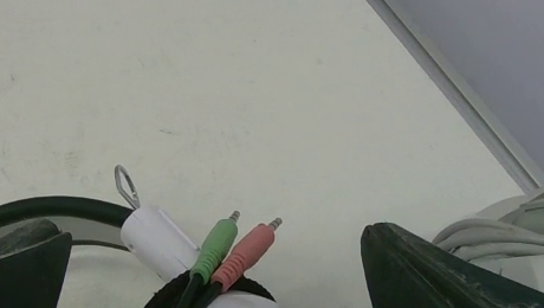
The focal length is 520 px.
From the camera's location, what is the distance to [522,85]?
1.189 ft

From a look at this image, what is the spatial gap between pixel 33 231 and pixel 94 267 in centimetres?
11.8

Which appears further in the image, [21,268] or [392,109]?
[392,109]

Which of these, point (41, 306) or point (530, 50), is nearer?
point (41, 306)

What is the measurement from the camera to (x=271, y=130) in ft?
1.004

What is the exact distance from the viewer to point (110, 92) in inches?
12.19

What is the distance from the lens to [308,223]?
0.267m

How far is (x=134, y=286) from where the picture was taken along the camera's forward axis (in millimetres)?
231

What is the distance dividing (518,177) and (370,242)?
8.11 inches

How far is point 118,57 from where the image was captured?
1.085 feet

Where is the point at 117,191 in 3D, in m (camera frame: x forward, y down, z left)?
(0.264, 0.020, 0.081)

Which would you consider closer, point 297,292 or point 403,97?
point 297,292

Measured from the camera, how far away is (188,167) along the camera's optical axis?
280 mm

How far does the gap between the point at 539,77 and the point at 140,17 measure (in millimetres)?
271

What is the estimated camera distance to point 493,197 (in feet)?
0.965

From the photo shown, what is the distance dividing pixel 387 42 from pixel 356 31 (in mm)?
23

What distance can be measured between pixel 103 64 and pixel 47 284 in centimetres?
22.1

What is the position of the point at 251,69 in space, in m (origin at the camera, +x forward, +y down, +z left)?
(0.340, -0.055, 0.014)

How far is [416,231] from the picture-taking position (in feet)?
0.896

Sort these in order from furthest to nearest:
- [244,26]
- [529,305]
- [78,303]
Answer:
[244,26]
[78,303]
[529,305]

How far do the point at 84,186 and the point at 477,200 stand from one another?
8.38 inches

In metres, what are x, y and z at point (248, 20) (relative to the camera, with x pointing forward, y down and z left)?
(0.373, -0.095, 0.017)

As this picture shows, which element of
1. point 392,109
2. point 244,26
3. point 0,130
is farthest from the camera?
point 244,26
